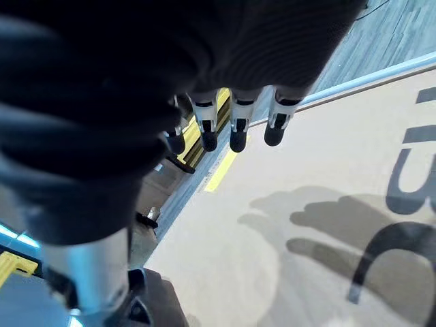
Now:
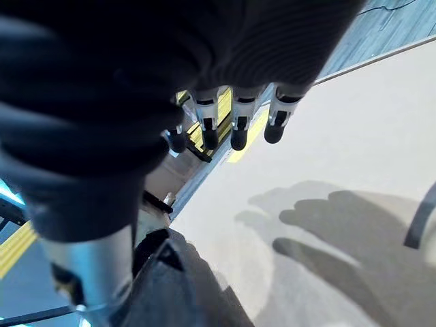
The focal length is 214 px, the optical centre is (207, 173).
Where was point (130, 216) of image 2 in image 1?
on the gripper
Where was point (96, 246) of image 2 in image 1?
on the gripper
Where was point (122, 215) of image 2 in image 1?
on the gripper
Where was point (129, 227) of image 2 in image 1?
on the gripper
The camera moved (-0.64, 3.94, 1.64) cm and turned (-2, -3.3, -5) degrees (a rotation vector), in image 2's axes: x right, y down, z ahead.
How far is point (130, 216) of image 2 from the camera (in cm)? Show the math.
In image 1: it moves with the camera, so can't triangulate
Depth ≈ 6.6 cm
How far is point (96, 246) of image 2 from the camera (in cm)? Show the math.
In image 1: it moves with the camera, so can't triangulate
Depth ≈ 6.3 cm
